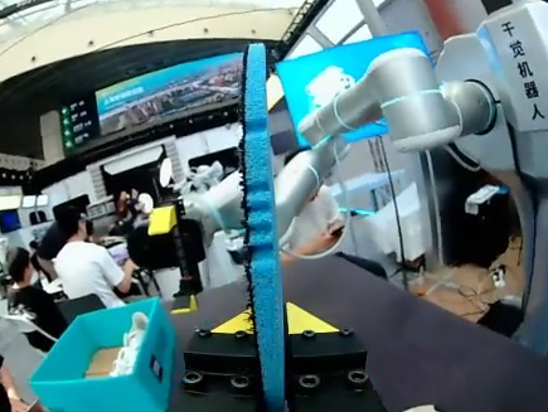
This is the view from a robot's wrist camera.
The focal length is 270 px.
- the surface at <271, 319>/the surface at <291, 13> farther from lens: The surface at <291, 13>.
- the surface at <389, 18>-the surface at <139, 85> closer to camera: The surface at <389, 18>.
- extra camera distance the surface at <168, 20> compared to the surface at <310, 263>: 3.01 m.
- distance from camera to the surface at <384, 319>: 0.56 m.
